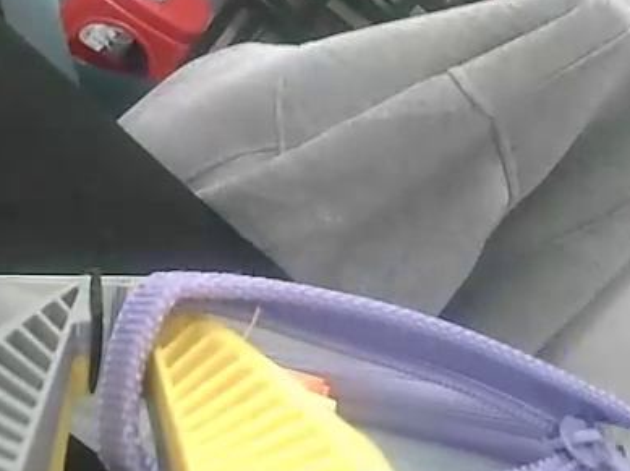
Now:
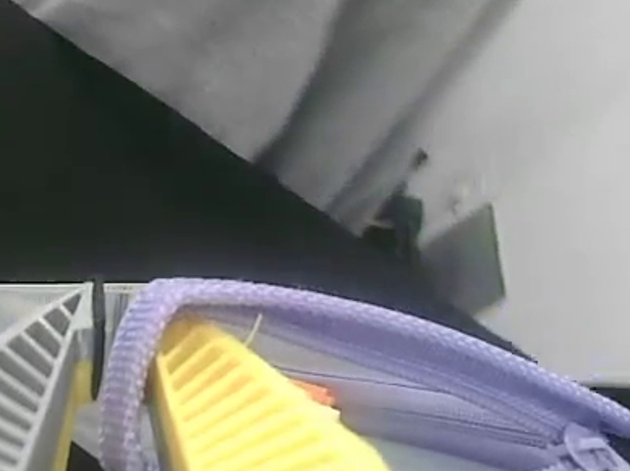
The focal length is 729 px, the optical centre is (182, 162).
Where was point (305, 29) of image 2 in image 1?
[464, 242]
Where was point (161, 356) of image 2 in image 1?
moved
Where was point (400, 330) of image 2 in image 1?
moved
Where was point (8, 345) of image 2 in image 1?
on the gripper
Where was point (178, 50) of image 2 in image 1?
[332, 246]
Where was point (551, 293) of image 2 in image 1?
out of view
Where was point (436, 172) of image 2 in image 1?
hidden
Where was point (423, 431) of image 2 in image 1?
moved
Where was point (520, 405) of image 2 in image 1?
moved
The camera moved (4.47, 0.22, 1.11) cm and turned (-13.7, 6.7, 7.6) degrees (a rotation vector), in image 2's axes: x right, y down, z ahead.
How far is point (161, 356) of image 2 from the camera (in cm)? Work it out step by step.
Match in image 1: it moved, so can't triangulate
Estimated depth ≈ 11.9 cm
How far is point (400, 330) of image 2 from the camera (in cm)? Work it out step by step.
Match in image 1: it moved, so can't triangulate
Estimated depth ≈ 14.3 cm
